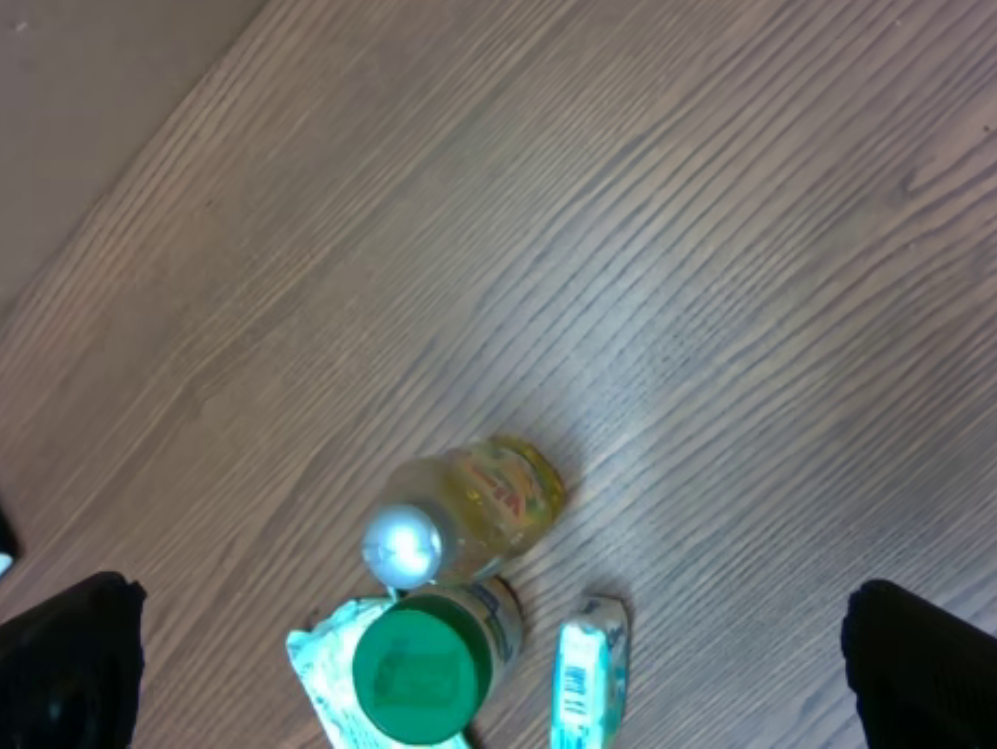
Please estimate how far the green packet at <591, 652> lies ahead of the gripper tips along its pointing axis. I'd say 7.1 inches.
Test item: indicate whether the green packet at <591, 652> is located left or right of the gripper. Easy: right.
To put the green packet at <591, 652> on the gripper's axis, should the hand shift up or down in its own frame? Move the gripper down.
